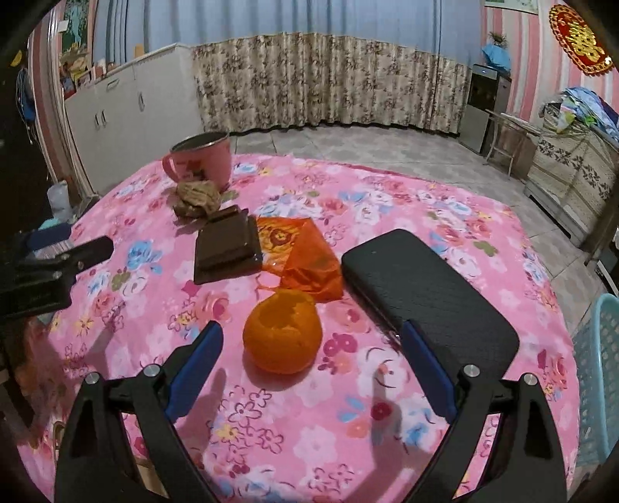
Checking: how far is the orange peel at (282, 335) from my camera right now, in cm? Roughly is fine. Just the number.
11

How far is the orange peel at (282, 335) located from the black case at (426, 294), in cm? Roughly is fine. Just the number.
11

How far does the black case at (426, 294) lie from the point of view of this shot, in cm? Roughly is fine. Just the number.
16

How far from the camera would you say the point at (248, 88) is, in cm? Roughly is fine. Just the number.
164

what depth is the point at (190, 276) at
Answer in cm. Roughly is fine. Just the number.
19

